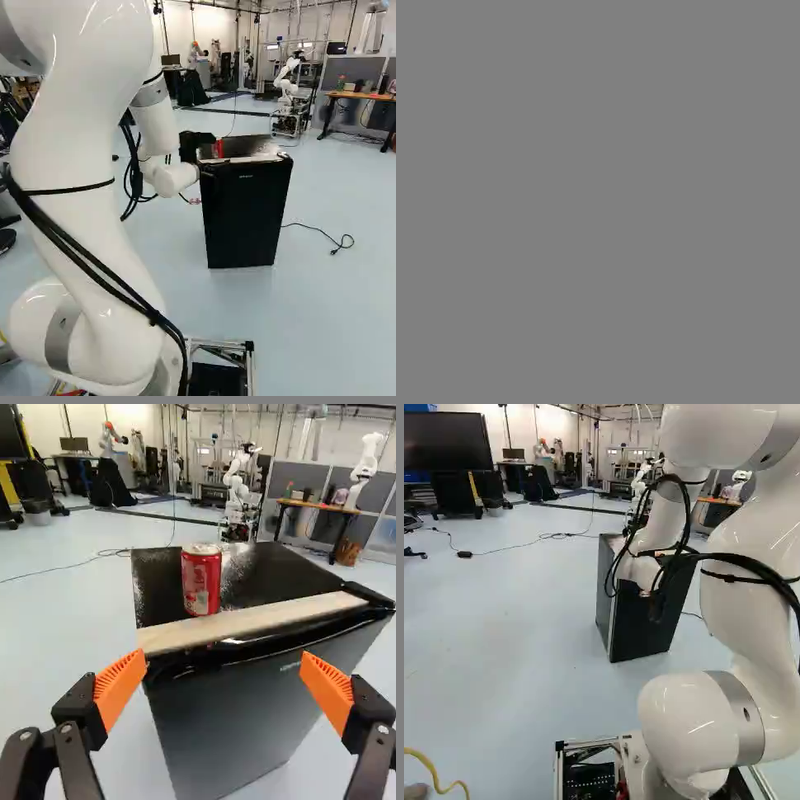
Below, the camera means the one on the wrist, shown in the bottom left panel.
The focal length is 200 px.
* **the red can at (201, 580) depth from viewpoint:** 279 millimeters
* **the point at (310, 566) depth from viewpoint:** 494 millimeters
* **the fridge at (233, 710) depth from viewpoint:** 335 millimeters
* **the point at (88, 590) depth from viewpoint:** 1862 millimeters
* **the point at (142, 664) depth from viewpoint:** 182 millimeters
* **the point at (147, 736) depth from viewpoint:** 844 millimeters
